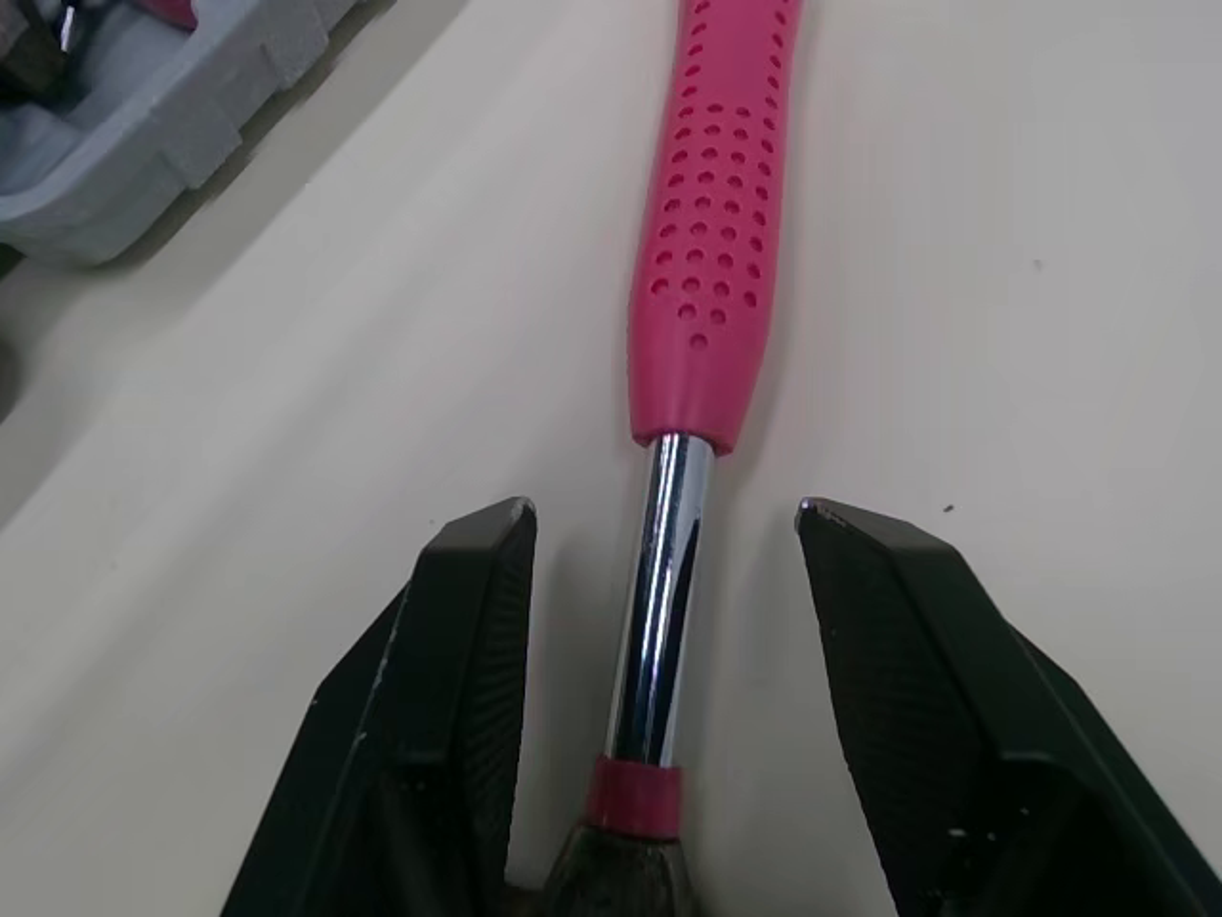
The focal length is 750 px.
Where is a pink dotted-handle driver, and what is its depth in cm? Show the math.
Pixel: (707, 262)
Edge pixels: (648, 211), (778, 229)
Size in the image = sqrt((778 - 648)**2 + (229 - 211)**2) = 131 px
Actual size ~ 2.1 cm
Distance = focal length * actual size / size in the image = 750 * 2.1 / 131 = 12.0 cm
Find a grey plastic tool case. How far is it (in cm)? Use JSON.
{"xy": [96, 167], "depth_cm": 11.3}
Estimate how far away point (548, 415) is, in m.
0.113
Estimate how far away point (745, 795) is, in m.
0.092
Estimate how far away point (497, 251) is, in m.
0.123
